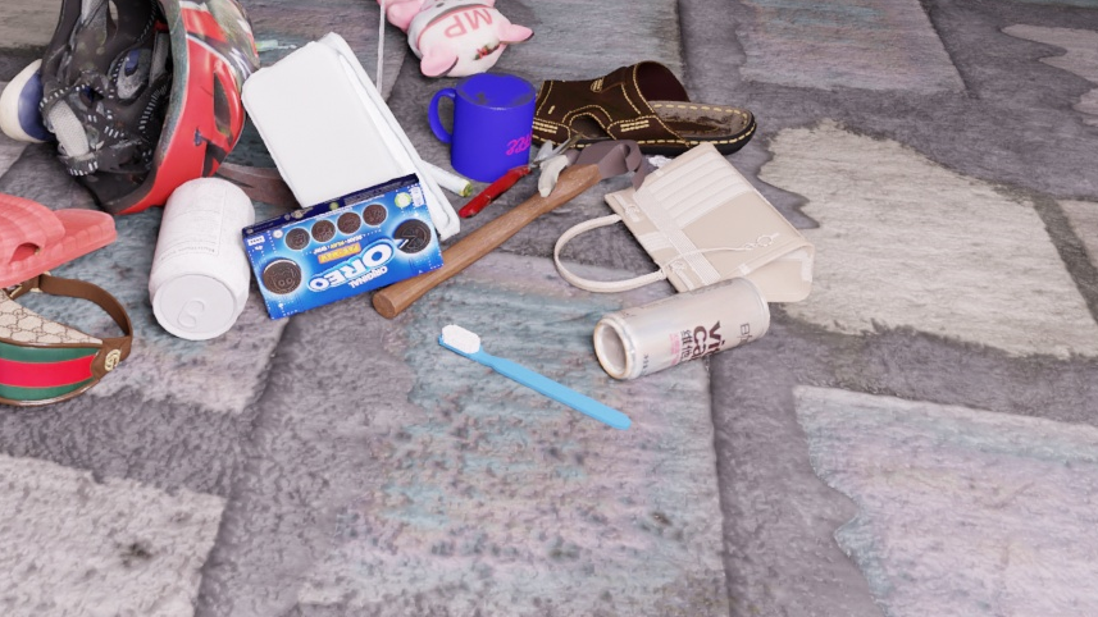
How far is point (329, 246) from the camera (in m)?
0.94
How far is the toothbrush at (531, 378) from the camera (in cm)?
90.6
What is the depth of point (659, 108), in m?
1.18
